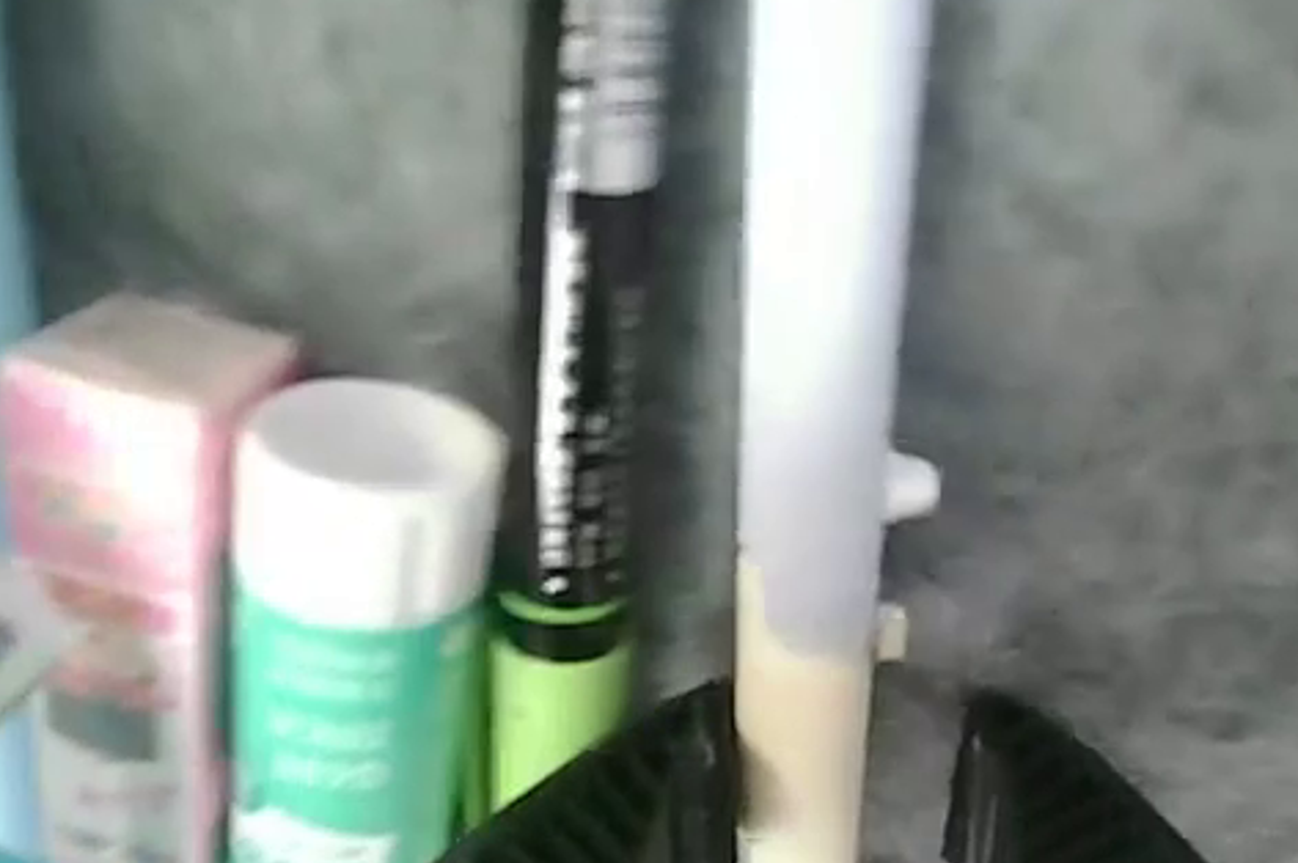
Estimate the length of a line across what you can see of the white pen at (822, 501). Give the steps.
True span ~ 1.7 cm
Edge pixels: (739, 500), (934, 504)
Span in pixels = sqrt((934 - 739)**2 + (504 - 500)**2) = 195 px
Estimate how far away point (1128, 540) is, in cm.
11.0
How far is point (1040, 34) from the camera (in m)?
0.091
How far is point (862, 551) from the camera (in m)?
0.102
